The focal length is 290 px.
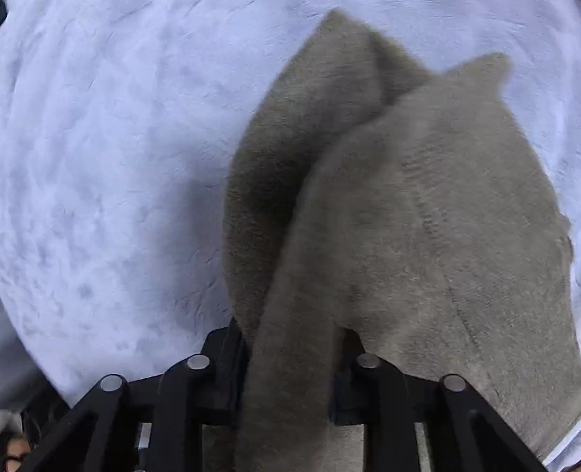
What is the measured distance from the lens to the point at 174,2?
0.367 ft

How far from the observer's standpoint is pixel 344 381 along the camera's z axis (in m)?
0.075

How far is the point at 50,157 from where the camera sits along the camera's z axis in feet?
0.487

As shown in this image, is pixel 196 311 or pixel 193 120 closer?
pixel 193 120

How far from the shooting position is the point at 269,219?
0.391ft

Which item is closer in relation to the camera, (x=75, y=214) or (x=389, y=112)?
(x=389, y=112)

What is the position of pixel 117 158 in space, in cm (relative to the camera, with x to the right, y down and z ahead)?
(-9.9, -4.4, 14.1)

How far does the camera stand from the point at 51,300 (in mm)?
181

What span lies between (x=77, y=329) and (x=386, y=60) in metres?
0.283

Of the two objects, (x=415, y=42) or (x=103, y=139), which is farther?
(x=103, y=139)

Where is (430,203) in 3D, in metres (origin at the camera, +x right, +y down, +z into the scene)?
(0.062, -0.014, 0.118)

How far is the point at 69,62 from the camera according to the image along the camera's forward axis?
129 millimetres

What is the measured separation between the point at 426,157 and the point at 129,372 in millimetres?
247

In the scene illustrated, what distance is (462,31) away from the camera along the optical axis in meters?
0.096

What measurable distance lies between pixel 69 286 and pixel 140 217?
4.02 inches

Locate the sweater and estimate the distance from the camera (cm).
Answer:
(421, 214), 11.8 cm

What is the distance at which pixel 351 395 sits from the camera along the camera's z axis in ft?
0.230
